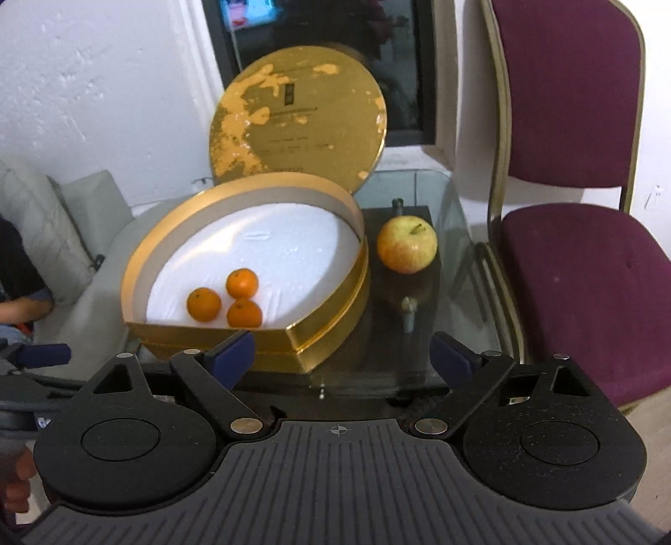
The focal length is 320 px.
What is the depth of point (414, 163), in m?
0.666
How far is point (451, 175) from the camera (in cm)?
62.9
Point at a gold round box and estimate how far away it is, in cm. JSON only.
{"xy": [322, 331], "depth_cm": 32.3}
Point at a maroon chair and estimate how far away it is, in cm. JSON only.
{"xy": [578, 210], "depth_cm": 47.2}
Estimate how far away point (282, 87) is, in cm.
52.7
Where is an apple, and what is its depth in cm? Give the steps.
Location: (407, 244)
Endpoints: (376, 245), (437, 245)
Size in pixels = 437 - 376 = 61 px
True size ≈ 7.7 cm
Distance from the camera = focal length × true size / size in pixels = 320 × 7.7 / 61 = 40.4 cm
